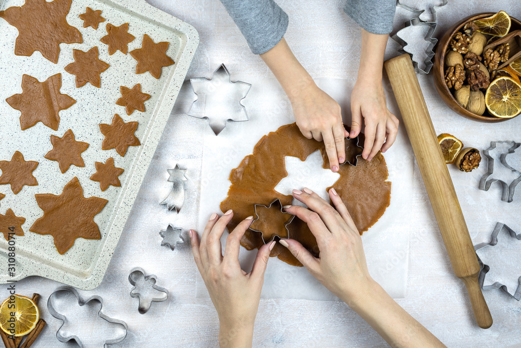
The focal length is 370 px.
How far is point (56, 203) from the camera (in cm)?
51.4
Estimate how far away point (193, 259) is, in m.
0.54
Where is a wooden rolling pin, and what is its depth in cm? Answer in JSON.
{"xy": [436, 181], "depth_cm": 51.2}
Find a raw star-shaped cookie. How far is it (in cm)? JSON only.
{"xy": [69, 215], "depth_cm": 51.4}
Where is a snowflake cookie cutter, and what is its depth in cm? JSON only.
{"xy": [219, 99], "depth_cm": 53.6}
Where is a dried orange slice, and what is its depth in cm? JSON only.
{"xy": [494, 24], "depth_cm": 51.1}
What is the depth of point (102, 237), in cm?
51.8
